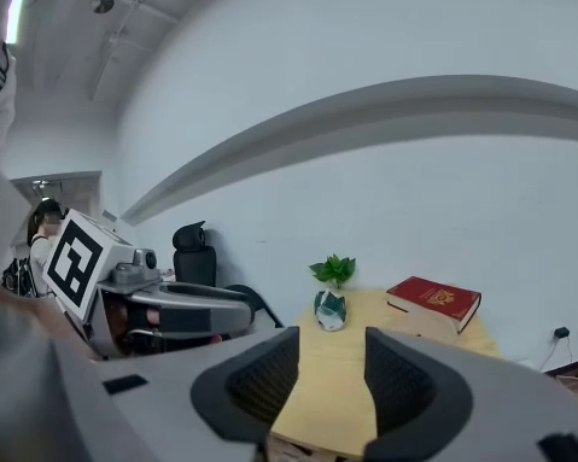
Operator: How far away from the viewer does pixel <321, 212> sit?
Robot: 79.6 centimetres.
Operator: Where along the depth axis is pixel <420, 354>, counting from the camera?
Robot: 5.5 centimetres.
Operator: Between pixel <378, 112> and pixel <237, 223>, which is nearer the lens?
Robot: Pixel <378, 112>.
